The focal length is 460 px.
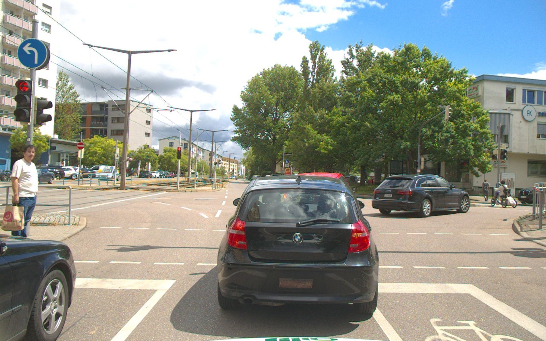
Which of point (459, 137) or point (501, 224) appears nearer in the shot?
point (501, 224)

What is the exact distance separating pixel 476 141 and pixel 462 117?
210 centimetres

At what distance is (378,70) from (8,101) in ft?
176

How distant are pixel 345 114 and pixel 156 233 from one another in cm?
3939

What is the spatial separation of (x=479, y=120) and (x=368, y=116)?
1052 cm

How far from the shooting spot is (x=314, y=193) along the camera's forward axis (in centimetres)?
465

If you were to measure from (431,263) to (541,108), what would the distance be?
42846 millimetres

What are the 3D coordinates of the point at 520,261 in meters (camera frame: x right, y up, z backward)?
(4.20, -1.54, -7.93)

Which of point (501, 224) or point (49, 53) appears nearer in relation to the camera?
point (49, 53)

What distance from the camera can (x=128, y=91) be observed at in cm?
3305

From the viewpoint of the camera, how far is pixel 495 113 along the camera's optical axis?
41933 millimetres

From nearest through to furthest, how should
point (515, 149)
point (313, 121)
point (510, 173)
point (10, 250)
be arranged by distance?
point (10, 250), point (510, 173), point (515, 149), point (313, 121)

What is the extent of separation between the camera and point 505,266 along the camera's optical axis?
7.48m

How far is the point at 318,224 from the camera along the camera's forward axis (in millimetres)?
4300

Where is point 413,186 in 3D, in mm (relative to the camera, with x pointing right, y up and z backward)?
(4754, -622, -16037)

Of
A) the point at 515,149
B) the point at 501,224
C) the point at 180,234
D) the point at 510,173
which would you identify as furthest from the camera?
the point at 515,149

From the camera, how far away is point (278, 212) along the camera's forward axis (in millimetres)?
4991

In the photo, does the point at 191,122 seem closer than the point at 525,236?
No

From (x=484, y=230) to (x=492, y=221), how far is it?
2.50 metres

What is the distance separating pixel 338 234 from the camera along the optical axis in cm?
437

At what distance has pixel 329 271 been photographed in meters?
4.30

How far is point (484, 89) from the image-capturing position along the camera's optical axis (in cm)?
4250

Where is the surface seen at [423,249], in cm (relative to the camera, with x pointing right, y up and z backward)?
(287, -153, -907)
